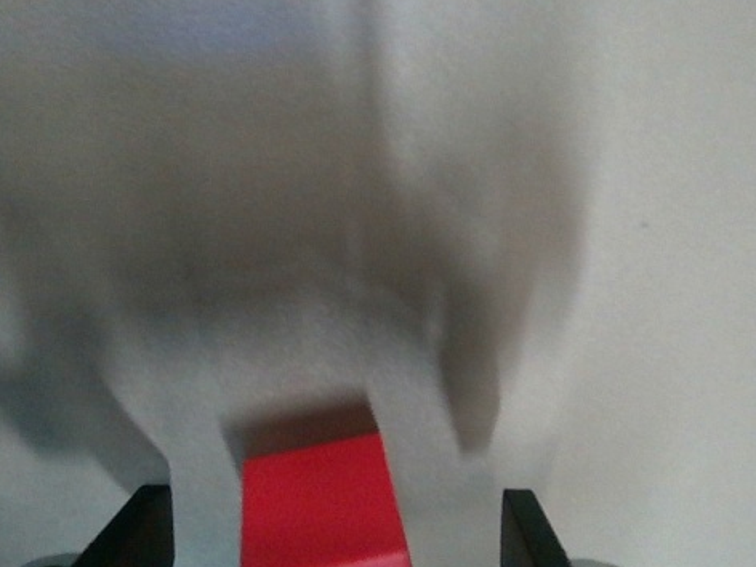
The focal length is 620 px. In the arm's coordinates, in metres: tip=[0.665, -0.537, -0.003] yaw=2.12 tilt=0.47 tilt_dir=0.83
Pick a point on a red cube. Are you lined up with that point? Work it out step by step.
Red cube: at (321, 527)
Going straight down, the gripper lands at: (337, 534)
Error right in the image ≈ -0.004 m
Error up in the image ≈ 0.032 m
Image right, in the arm's axes = (cos(yaw), sin(yaw)) = (cos(2.12), sin(2.12)) = (-0.522, 0.853)
Image up, in the arm's axes = (-sin(yaw), cos(yaw)) = (-0.853, -0.522)
Move = error right · image right + error up · image up = -0.004 · (-0.522, 0.853) + 0.032 · (-0.853, -0.522) = (-0.025, -0.020) m
Target = tip + move = (0.665, -0.537) + (-0.025, -0.020) = (0.640, -0.557) m
Distance to move = √((-0.025)² + (-0.020)²) = 0.032 m
Lined up (within 0.02 m)? 0.032 ≥ 0.02, so no
